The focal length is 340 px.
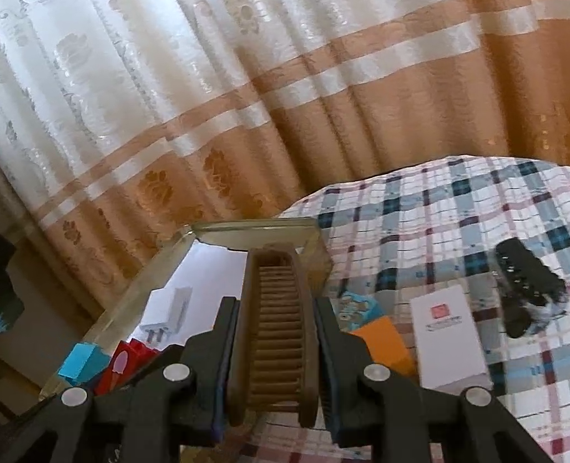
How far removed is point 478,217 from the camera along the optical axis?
28.9 cm

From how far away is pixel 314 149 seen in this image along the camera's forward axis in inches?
19.91

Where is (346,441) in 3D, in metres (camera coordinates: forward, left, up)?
(0.069, -0.015, -0.050)

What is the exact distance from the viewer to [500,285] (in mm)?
205

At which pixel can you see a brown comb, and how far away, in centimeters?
[276, 325], 10.2 centimeters

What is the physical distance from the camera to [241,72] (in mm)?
450

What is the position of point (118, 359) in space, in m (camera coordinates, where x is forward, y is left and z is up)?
(0.161, 0.090, -0.071)

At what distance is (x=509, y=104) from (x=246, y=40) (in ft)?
1.28

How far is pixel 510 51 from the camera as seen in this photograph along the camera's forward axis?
1.059 feet

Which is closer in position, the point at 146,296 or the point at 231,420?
the point at 231,420

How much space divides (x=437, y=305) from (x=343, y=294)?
0.10 metres

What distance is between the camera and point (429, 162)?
0.39m

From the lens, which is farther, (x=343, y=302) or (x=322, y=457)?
(x=343, y=302)

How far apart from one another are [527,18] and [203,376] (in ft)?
1.58

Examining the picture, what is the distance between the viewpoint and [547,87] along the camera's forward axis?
0.32 meters

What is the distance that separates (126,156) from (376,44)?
0.51 meters

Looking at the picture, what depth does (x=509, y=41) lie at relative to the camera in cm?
31.5
